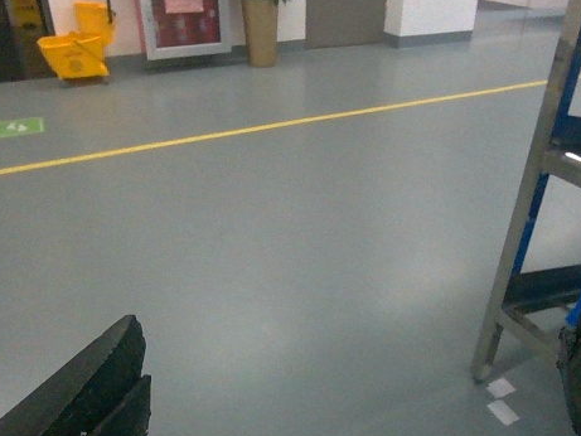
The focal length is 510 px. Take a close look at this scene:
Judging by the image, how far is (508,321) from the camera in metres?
1.178

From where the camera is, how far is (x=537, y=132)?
0.987 meters

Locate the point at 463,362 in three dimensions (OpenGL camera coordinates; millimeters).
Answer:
(486, -408, -1414)

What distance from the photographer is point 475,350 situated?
1317mm

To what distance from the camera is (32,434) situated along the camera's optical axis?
7.1 centimetres

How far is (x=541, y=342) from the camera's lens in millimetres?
1100

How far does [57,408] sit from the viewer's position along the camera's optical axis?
0.075 metres

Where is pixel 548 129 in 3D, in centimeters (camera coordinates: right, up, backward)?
(50.4, 17.4, -97.1)

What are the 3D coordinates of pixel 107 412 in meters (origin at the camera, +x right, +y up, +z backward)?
(-0.030, -0.032, -0.086)

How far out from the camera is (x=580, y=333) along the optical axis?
0.305 ft

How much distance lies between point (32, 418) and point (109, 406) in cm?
1.5

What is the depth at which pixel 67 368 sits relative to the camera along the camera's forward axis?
82mm

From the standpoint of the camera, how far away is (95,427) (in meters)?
0.083
